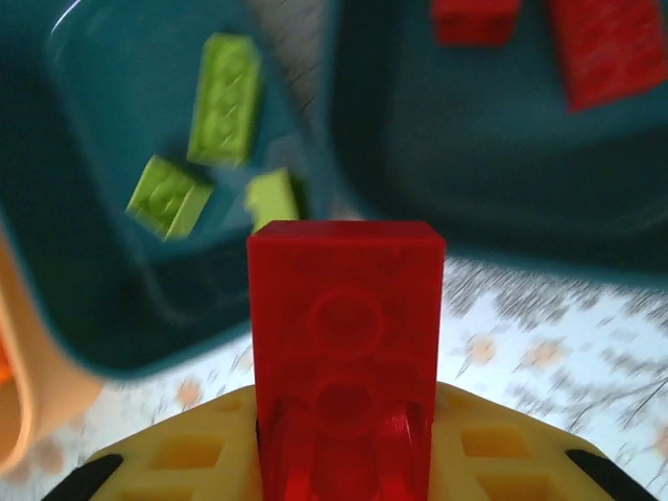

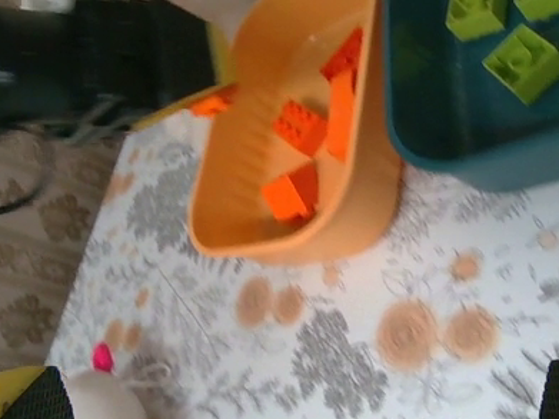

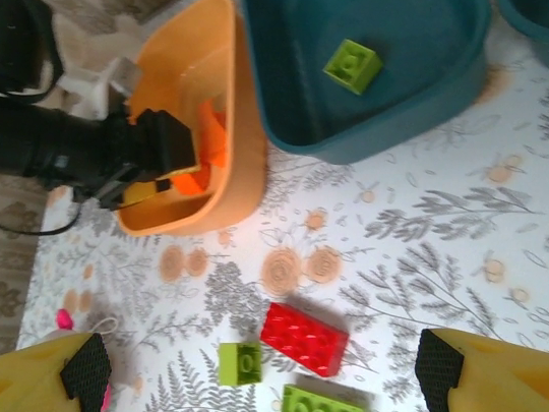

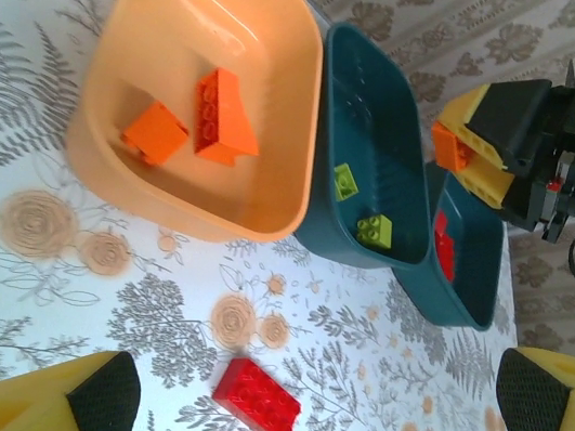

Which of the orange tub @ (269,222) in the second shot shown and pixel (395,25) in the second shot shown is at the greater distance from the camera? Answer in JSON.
{"estimate": "orange tub @ (269,222) in the second shot shown"}
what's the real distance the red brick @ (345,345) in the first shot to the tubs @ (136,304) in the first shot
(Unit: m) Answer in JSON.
{"estimate_m": 0.217}
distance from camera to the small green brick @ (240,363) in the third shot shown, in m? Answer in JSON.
{"estimate_m": 0.313}
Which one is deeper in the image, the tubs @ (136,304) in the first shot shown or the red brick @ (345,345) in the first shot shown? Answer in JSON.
{"estimate": "tubs"}
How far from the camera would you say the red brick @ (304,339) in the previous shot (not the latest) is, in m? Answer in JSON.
{"estimate_m": 0.292}
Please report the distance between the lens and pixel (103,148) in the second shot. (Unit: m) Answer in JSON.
{"estimate_m": 0.816}
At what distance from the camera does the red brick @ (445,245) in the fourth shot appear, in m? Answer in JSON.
{"estimate_m": 0.555}
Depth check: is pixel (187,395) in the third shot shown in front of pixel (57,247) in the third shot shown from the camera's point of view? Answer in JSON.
{"estimate": true}
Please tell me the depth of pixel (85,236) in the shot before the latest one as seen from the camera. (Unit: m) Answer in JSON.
{"estimate_m": 0.557}
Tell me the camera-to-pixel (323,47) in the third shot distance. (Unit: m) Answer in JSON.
{"estimate_m": 0.371}
